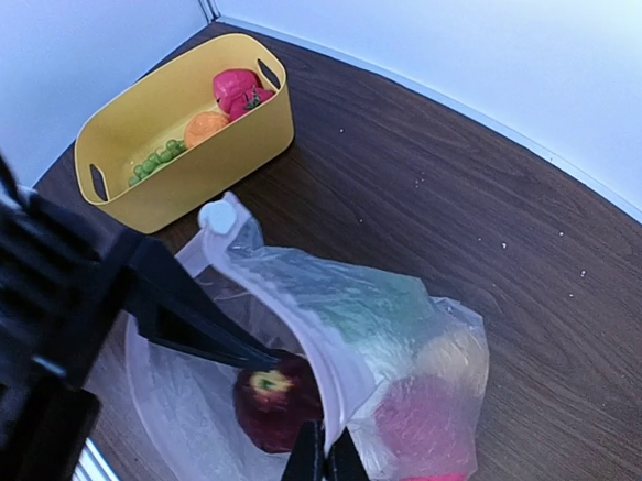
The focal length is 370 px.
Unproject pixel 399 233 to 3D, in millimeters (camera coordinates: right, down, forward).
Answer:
(95, -8, 448)

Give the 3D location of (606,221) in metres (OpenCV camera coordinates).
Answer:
(0.388, -0.026, 0.405)

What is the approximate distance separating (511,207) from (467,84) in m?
0.200

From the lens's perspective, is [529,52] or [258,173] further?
[258,173]

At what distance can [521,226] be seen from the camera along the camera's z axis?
0.425 metres

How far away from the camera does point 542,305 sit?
379mm

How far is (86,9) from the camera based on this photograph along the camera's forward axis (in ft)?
1.807

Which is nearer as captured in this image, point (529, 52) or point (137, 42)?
point (529, 52)

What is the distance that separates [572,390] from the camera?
33.0 centimetres

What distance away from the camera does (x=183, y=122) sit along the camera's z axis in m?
0.582

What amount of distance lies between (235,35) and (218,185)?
9.39 inches

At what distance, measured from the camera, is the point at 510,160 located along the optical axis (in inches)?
18.45

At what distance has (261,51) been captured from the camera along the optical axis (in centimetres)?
48.8

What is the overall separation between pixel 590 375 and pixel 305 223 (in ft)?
1.312

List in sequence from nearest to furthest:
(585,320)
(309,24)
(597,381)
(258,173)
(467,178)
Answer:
(597,381) < (585,320) < (467,178) < (258,173) < (309,24)

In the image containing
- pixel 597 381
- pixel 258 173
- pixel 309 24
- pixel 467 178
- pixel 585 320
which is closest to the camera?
pixel 597 381

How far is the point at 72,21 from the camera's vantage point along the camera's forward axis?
0.541 m

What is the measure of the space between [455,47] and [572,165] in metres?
0.239

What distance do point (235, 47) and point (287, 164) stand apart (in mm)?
211

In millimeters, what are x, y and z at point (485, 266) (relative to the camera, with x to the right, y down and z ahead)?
(193, 31, 411)

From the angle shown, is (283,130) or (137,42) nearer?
(283,130)

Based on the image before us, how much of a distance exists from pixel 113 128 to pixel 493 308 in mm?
600

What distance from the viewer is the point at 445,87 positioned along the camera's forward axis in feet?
1.735
